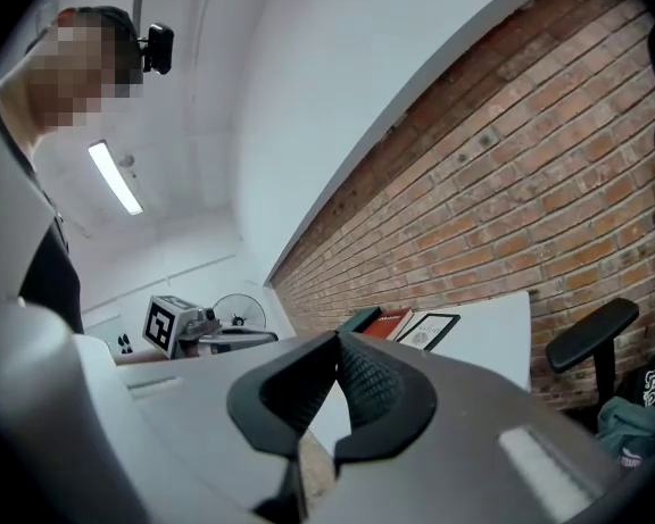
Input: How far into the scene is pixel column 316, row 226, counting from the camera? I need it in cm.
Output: approximately 114.5 cm
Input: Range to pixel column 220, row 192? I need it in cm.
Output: approximately 266.5 cm
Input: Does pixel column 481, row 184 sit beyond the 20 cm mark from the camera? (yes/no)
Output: yes
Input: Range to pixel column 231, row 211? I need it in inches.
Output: approximately 123.2 in
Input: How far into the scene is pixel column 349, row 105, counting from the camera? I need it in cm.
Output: approximately 44.9 cm
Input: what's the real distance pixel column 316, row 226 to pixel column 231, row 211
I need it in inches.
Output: approximately 111.0 in
